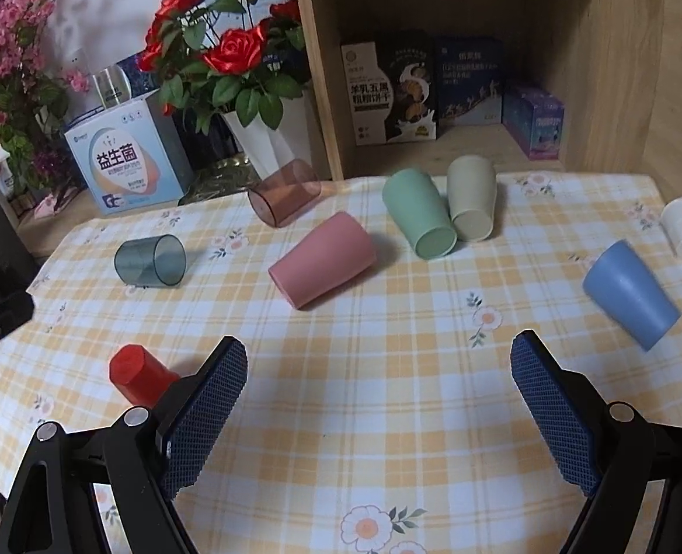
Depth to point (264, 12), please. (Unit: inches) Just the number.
23.4
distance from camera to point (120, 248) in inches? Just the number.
17.7
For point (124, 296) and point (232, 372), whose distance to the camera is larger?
point (124, 296)
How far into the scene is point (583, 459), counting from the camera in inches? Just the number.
2.4
